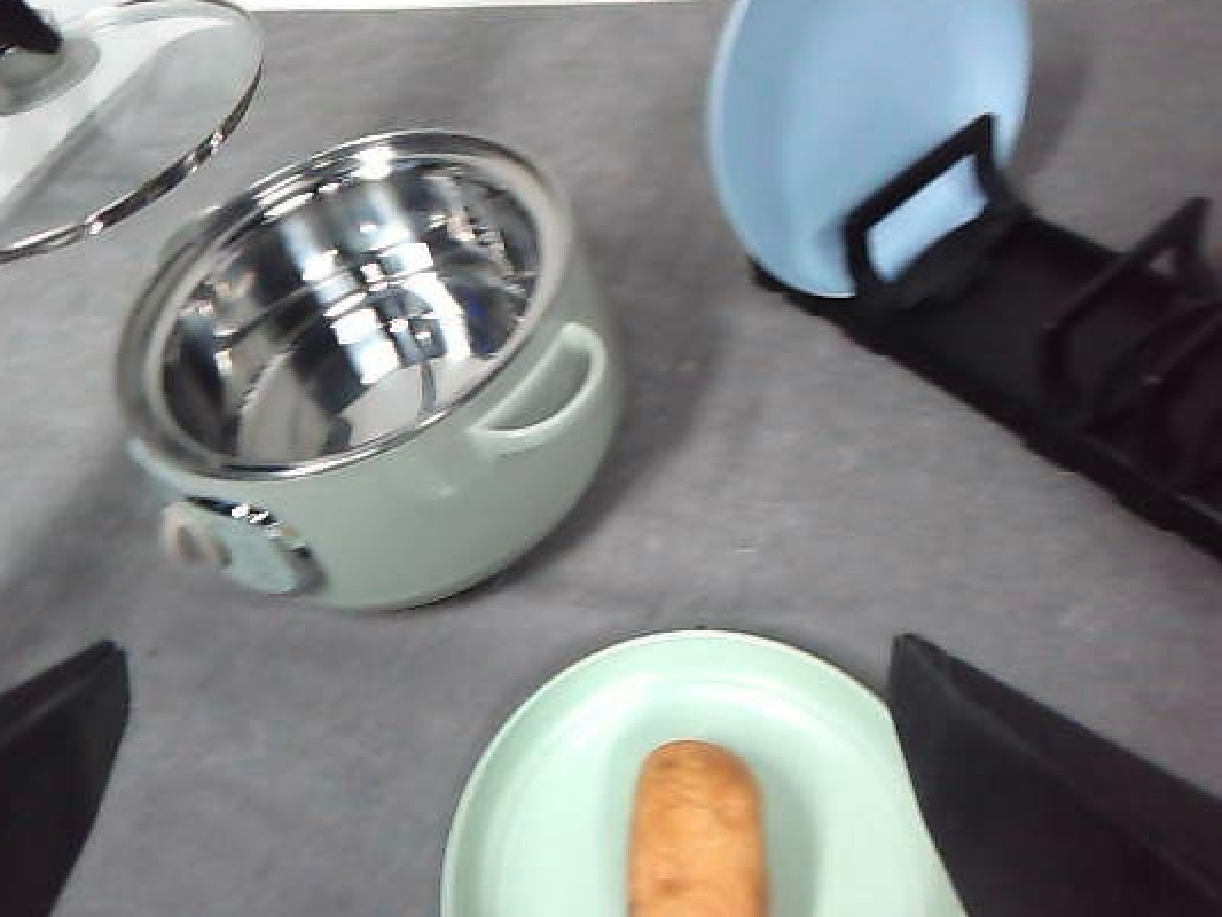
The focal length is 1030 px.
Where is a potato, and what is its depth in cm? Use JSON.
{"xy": [695, 856], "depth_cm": 37.3}
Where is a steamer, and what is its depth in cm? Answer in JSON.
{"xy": [370, 367], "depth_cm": 61.2}
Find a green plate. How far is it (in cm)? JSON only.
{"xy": [535, 796], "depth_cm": 45.0}
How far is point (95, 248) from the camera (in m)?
0.853
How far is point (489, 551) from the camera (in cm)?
49.4
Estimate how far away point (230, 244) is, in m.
0.564
